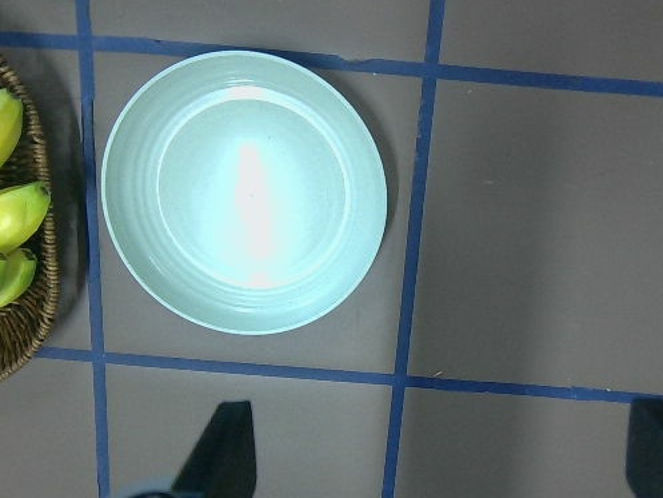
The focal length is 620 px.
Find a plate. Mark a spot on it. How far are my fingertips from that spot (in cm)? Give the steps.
Where the fingertips would meet: at (439, 412), depth ≈ 15.9 cm
Plate: at (243, 183), depth ≈ 44.4 cm
Forward = object depth − fingertip depth = 44.4 − 15.9 = 28.5 cm
Right of the fingertips ≈ -11.9 cm
Down from the fingertips ≈ -9.4 cm
Total distance = √(forward² + right² + down²) = √(28.5² + (-11.9)² + (-9.4)²) = 32.3 cm
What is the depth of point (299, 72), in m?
0.409
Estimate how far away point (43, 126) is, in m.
0.441
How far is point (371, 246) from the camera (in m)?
0.440
